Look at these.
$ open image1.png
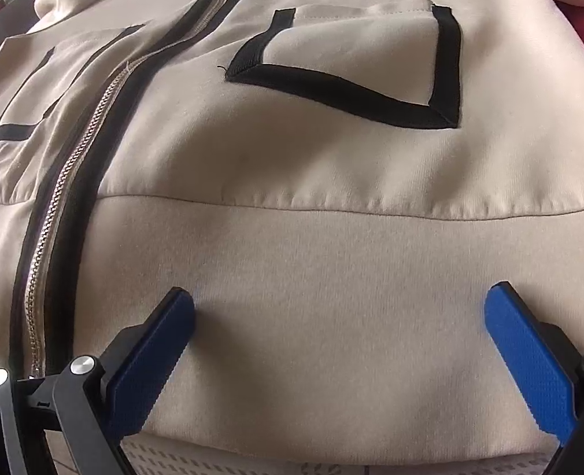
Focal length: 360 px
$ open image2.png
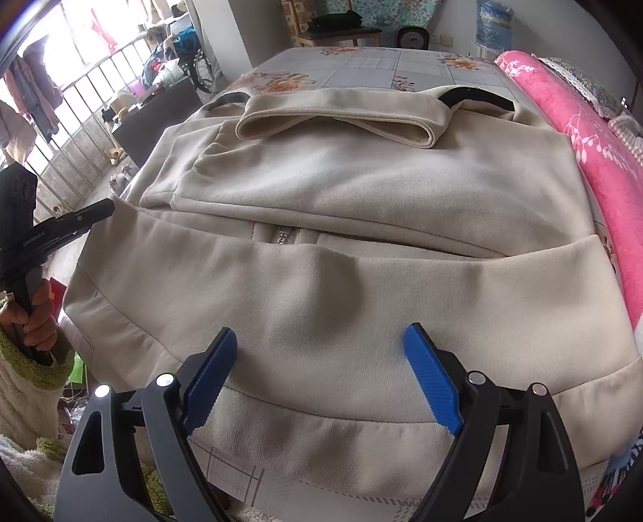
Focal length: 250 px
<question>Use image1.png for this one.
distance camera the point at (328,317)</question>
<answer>Looks like 0.11 meters.</answer>
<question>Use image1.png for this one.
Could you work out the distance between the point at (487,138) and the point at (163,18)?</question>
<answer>0.26 meters or so.</answer>
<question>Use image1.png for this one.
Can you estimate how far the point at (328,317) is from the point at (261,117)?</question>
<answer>0.08 meters or so.</answer>
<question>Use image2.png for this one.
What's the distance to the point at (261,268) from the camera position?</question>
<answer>Depth: 0.14 meters.</answer>
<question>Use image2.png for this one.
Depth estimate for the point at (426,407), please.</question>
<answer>0.10 meters or so.</answer>
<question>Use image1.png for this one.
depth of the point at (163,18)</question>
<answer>I'd say 0.24 meters.</answer>
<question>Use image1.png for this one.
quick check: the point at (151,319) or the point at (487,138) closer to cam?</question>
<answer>The point at (151,319), it seems.</answer>
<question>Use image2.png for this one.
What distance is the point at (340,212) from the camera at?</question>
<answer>Close to 0.14 meters.</answer>
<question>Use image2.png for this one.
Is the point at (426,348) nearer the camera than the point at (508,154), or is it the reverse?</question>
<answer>Pretty sure it's the point at (426,348).</answer>
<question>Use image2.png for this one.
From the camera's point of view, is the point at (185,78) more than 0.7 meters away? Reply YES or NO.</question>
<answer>YES</answer>
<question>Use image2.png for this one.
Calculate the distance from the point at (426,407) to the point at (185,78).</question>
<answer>About 1.66 meters, straight-line.</answer>
